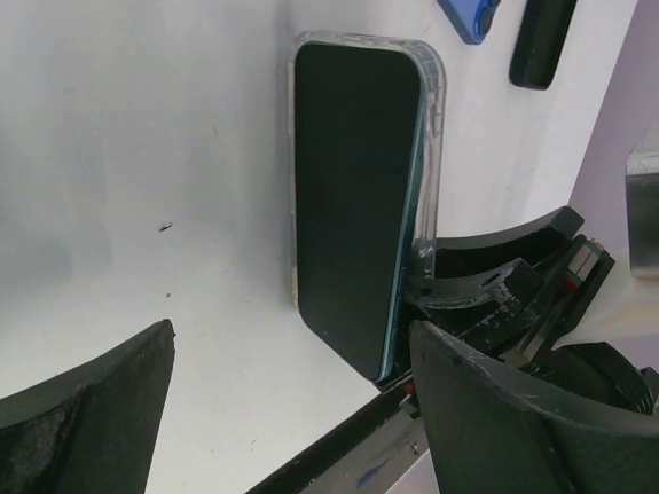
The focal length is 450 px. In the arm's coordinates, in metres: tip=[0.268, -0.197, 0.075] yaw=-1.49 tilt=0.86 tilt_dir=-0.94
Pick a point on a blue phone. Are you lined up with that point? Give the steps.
Blue phone: at (477, 20)
Spot straight below the gripper: (178, 268)
Gap right in the picture ~ 0.221 m
Gap up in the picture ~ 0.101 m
Picture right, in the arm's axes = (cos(yaw), sin(yaw)) = (cos(-1.49), sin(-1.49)) = (0.081, -0.997)
Picture up, in the arm's axes = (-sin(yaw), cos(yaw)) = (0.997, 0.081)
Move = gap right * picture right + gap up * picture up = 0.221 * (0.081, -0.997) + 0.101 * (0.997, 0.081) = (0.119, -0.212) m
New position = tip + move = (0.268, -0.197) + (0.119, -0.212) = (0.387, -0.409) m
Length of the move = sqrt(0.119**2 + (-0.212)**2) = 0.243 m
Lined up (within 0.02 m)? 0.243 >= 0.02, so no
